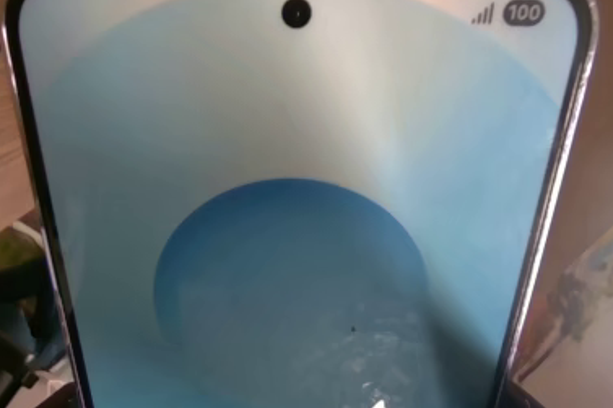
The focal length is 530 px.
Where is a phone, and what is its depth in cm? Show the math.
Location: (298, 119)
Endpoints: (44, 235), (543, 235)
Apparent size = 543 − 44 = 499 px
Actual size ≈ 7.4 cm
Depth = focal length × actual size / apparent size = 530 × 7.4 / 499 = 7.9 cm
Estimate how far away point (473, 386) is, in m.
0.090
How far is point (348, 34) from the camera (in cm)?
6.7
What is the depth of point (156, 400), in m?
0.091
